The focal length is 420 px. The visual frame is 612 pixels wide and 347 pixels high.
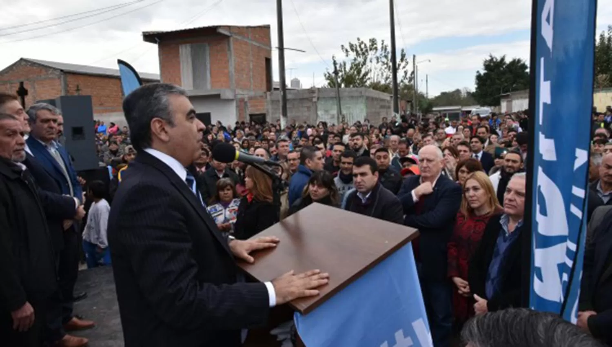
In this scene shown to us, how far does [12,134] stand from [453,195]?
340 centimetres

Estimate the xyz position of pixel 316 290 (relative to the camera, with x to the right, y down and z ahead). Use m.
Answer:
(0.03, 0.38, 1.37)

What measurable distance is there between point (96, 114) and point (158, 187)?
27278mm

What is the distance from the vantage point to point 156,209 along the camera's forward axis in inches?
56.8

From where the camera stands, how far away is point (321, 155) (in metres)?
5.41

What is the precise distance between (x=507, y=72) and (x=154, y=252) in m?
59.6

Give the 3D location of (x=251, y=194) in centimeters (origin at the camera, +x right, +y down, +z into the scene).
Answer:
(-55, 21, 422)

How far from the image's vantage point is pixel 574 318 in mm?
1681

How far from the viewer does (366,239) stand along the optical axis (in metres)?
1.64

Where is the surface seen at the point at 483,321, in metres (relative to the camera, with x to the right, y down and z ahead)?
(0.49, 0.41, 1.16)

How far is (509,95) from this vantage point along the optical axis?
4766 centimetres

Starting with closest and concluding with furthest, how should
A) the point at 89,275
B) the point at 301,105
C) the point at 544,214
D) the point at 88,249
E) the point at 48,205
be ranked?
the point at 544,214 → the point at 48,205 → the point at 89,275 → the point at 88,249 → the point at 301,105

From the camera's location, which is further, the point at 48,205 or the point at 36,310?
the point at 48,205

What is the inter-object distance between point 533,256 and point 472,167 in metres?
3.43

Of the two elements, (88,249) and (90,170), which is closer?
(88,249)

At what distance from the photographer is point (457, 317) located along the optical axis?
3.67m

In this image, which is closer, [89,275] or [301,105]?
[89,275]

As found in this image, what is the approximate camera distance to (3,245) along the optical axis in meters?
2.33

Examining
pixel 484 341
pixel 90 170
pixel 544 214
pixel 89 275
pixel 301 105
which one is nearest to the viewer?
pixel 484 341

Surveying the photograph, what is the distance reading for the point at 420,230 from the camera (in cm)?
379

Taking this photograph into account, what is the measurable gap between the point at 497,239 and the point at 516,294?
43 centimetres

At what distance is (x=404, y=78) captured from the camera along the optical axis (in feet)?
149

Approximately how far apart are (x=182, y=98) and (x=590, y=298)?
2427 mm
